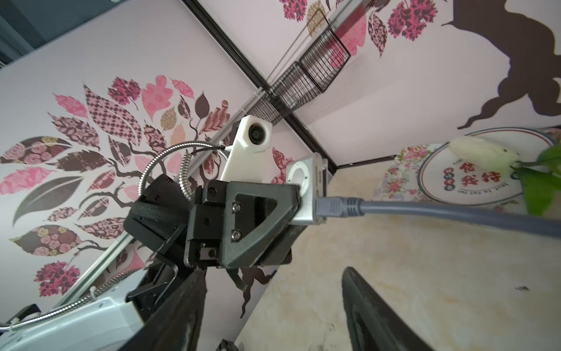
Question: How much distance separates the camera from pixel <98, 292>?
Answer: Around 26.9 centimetres.

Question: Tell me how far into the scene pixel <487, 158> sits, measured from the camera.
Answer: 36.2 centimetres from the camera.

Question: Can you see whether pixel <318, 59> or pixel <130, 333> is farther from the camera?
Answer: Pixel <318, 59> is further.

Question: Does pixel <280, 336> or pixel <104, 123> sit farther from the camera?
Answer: Pixel <104, 123> is further away.

